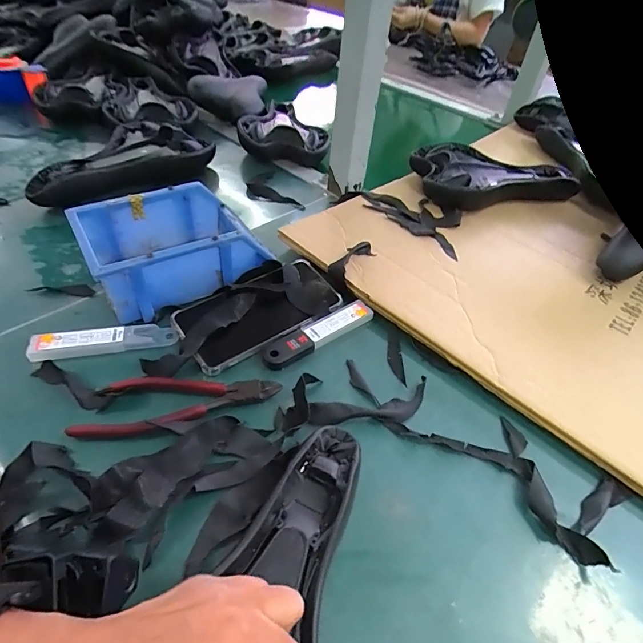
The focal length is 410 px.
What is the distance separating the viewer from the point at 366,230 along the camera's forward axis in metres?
0.553

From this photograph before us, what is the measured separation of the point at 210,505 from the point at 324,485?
86mm

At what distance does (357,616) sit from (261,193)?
52.9cm

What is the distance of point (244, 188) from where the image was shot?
65.0 centimetres

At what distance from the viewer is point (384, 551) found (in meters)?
0.290

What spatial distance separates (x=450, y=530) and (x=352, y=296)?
0.804 feet

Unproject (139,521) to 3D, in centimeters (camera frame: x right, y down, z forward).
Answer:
(-12.7, 13.9, 28.8)

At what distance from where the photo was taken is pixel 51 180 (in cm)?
54.1

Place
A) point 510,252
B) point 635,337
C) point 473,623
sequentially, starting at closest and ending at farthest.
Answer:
point 473,623
point 635,337
point 510,252

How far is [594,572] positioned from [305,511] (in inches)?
8.27

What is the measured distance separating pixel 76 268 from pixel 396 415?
0.389 meters

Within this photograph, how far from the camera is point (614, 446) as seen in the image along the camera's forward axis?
0.349 m

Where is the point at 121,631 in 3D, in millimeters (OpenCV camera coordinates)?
(-85, 132, 175)

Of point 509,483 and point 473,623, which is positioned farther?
point 509,483

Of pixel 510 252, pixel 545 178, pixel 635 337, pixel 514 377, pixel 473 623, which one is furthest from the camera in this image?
pixel 545 178

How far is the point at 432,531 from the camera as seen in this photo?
30.5cm

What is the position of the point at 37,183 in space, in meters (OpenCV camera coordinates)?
(-0.370, -0.181, 0.540)

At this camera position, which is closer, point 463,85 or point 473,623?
point 473,623

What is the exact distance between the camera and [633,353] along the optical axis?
43.5cm

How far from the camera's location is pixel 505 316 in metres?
0.460

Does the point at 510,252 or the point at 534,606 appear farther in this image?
the point at 510,252

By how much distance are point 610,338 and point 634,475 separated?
0.167m

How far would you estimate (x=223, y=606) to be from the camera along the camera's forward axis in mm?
189
